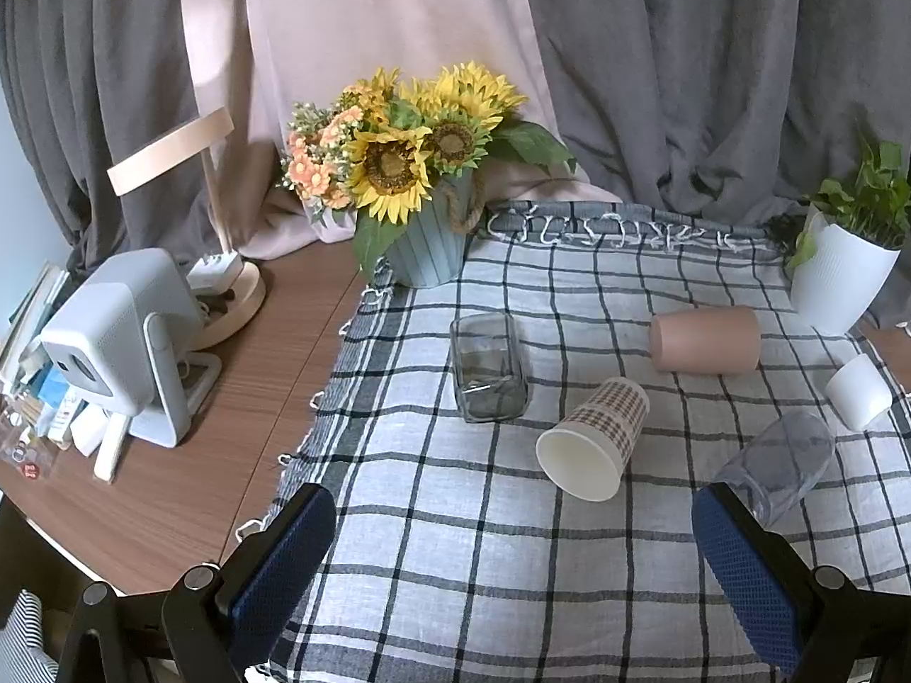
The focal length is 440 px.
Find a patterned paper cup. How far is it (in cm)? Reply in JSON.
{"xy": [583, 455], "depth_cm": 31.5}
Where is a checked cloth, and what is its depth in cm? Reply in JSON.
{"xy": [469, 593], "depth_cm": 28.8}
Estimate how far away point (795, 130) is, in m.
0.473
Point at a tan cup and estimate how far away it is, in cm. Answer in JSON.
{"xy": [705, 340], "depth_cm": 39.7}
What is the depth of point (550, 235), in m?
0.622
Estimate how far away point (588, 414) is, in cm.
32.9
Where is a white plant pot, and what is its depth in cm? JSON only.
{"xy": [839, 283], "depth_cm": 42.2}
